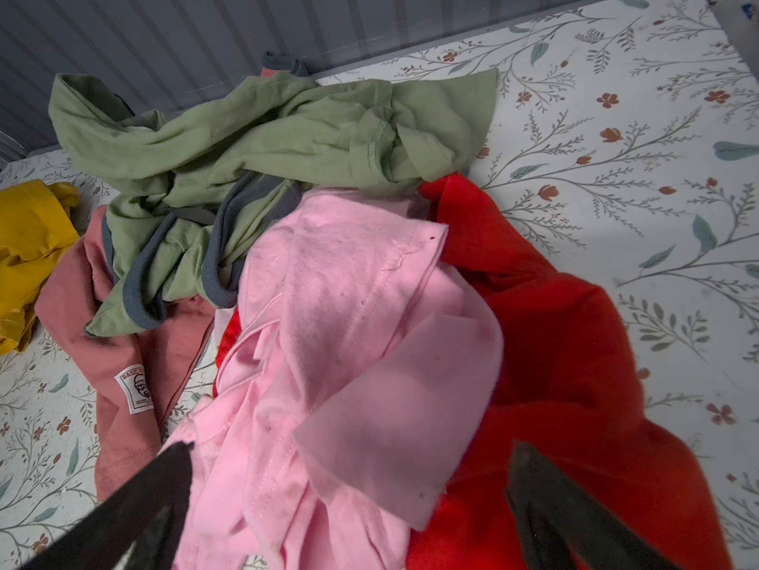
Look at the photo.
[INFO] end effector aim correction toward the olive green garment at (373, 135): right: 0.8 inches, up: 2.6 inches
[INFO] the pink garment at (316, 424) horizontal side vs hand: left
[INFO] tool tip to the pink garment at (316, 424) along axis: 1.2 inches
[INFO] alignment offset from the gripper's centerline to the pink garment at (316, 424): left: 0.5 inches, down: 0.9 inches
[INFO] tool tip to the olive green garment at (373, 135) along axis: 8.7 inches
